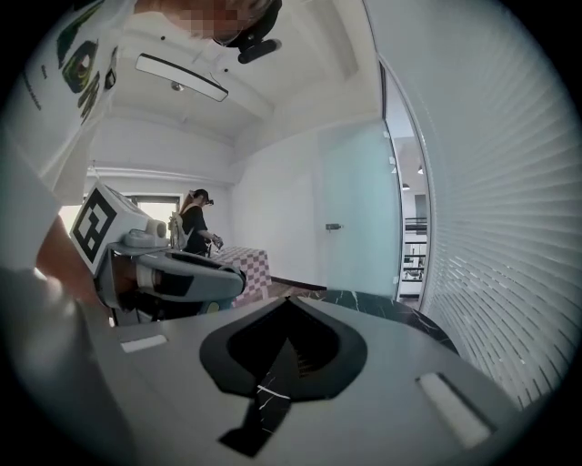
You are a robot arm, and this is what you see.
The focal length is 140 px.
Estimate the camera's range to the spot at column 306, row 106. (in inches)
75.9 inches
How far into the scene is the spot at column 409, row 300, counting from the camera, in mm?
1474 millimeters
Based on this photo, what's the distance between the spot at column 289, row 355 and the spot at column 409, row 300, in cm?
212.4 centimeters
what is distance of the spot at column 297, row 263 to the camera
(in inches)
87.3 inches
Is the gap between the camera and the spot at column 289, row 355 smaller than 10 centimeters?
no
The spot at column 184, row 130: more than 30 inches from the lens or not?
yes
